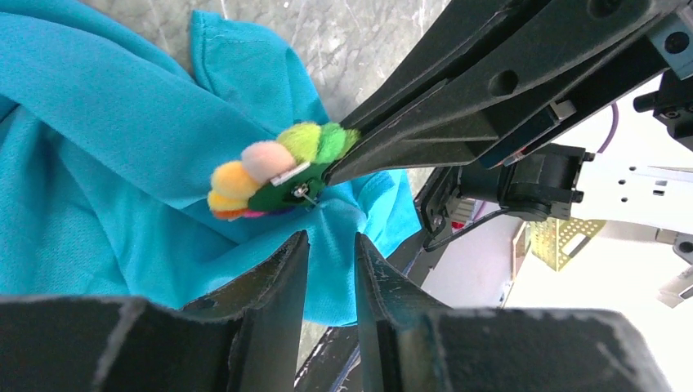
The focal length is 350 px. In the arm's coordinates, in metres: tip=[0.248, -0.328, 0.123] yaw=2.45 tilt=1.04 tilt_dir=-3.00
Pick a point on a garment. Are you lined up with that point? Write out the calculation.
Garment: pixel (121, 131)
Going straight down, the gripper lands at: (217, 206)
Gap right in the image ≈ -0.057 m
Gap up in the image ≈ 0.044 m
Image right, in the arm's axes = (cos(yaw), sin(yaw)) = (cos(2.45), sin(2.45)) = (-0.770, 0.638)
Image up, in the arm's axes = (-sin(yaw), cos(yaw)) = (-0.638, -0.770)
Move = gap right * image right + gap up * image up = -0.057 * (-0.770, 0.638) + 0.044 * (-0.638, -0.770) = (0.016, -0.070) m
New position = tip + move = (0.248, -0.328) + (0.016, -0.070) = (0.264, -0.398) m
Length of the move = sqrt(0.016^2 + (-0.070)^2) = 0.072 m
Lined up (within 0.02 m)? 0.072 >= 0.02, so no
